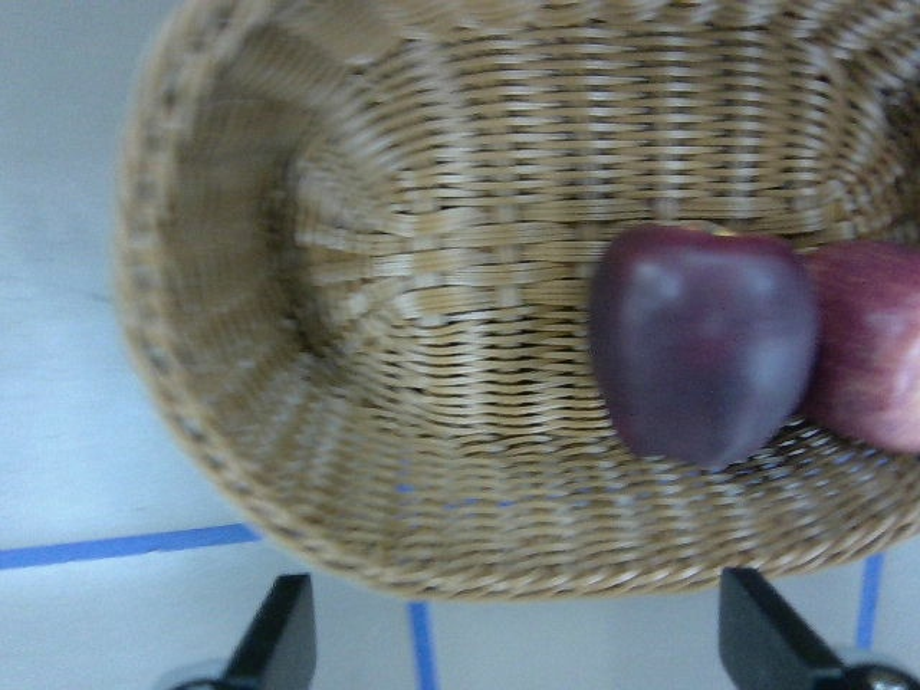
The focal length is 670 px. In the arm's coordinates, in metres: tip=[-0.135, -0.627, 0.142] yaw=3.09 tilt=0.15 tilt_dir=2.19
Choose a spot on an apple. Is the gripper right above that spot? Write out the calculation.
Apple: pixel (705, 316)
Where the gripper would land: (461, 411)
Offset right in the picture ≈ 0.078 m
Offset up in the picture ≈ 0.049 m
Picture right, in the arm's axes = (cos(yaw), sin(yaw)) = (cos(3.09), sin(3.09)) = (-0.999, 0.052)
Picture up, in the arm's axes = (-sin(yaw), cos(yaw)) = (-0.052, -0.999)
Move = offset right · picture right + offset up · picture up = 0.078 · (-0.999, 0.052) + 0.049 · (-0.052, -0.999) = (-0.080, -0.045) m
Target = tip + move = (-0.135, -0.627) + (-0.080, -0.045) = (-0.215, -0.672) m
Length of the move = √((-0.080)² + (-0.045)²) = 0.092 m
Lined up (within 0.02 m)? 0.092 ≥ 0.02, so no
